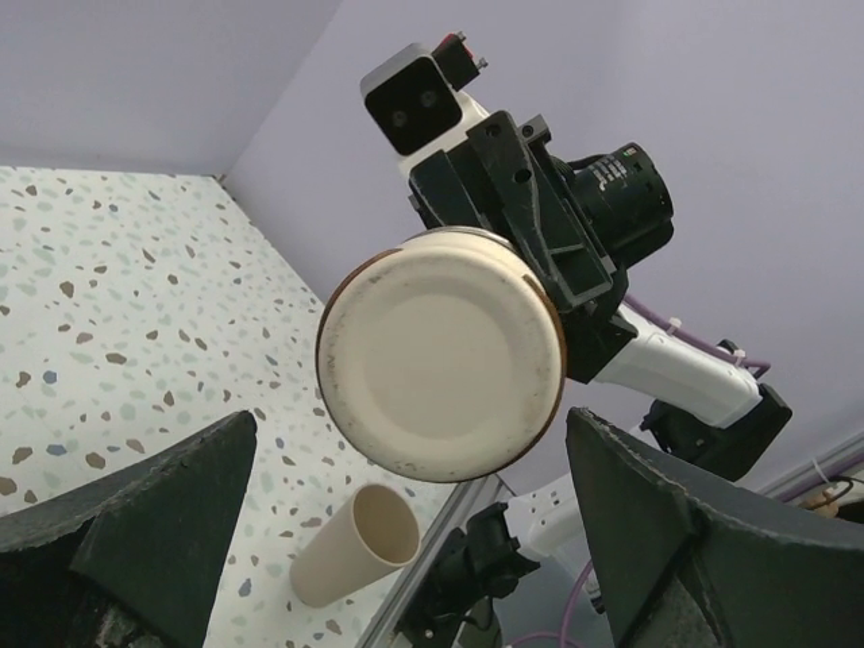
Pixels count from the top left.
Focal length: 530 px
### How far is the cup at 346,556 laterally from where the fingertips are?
7.9 centimeters to the left

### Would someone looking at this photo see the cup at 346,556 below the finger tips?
yes

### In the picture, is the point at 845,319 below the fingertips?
no

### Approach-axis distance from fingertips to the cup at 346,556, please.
approx. 8.7 centimeters

